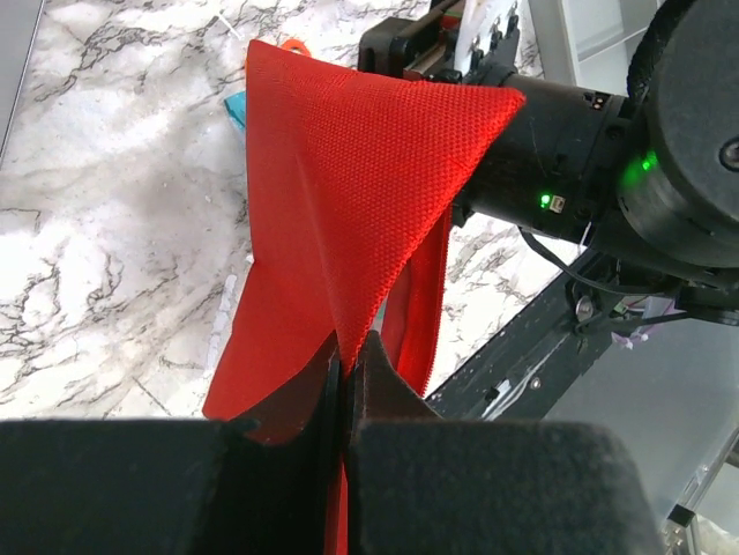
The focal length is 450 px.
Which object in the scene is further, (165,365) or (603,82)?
(603,82)

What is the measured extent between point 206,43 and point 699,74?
0.24 metres

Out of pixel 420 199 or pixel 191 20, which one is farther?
pixel 191 20

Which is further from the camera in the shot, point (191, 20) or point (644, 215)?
point (191, 20)

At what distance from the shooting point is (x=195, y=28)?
0.785 ft

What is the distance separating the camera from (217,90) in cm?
25.0

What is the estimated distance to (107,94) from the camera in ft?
0.73

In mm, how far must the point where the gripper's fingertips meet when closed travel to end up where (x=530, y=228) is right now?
86

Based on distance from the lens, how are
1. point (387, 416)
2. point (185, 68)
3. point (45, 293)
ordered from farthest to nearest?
1. point (185, 68)
2. point (45, 293)
3. point (387, 416)

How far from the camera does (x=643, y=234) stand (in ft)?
0.43

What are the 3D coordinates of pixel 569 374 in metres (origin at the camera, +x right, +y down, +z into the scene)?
(0.212, 0.098, 0.487)

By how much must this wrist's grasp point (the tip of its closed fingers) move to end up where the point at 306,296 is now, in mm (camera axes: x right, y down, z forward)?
(-19, -13, 27)

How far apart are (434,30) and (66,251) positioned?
198 millimetres

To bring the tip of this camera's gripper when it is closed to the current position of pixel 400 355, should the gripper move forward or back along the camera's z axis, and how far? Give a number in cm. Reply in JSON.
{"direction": "forward", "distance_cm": 3.7}

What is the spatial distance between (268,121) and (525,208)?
10.4 centimetres

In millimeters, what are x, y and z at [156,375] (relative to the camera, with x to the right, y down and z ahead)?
(-122, 51, 253)

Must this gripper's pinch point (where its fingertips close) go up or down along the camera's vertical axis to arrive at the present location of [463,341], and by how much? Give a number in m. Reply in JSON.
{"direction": "down", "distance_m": 0.031}

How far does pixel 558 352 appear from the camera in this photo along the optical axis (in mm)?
468

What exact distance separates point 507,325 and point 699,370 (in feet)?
1.54

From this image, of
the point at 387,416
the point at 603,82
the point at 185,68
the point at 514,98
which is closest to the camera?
the point at 387,416

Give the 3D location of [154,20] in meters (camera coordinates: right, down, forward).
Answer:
(-0.112, -0.134, 0.228)

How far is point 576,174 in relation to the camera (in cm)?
15.6

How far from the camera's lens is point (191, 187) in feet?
0.82

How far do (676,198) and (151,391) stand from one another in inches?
10.19

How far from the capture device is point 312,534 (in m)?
0.07

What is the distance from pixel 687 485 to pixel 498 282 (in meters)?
0.61

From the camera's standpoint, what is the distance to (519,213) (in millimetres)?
174
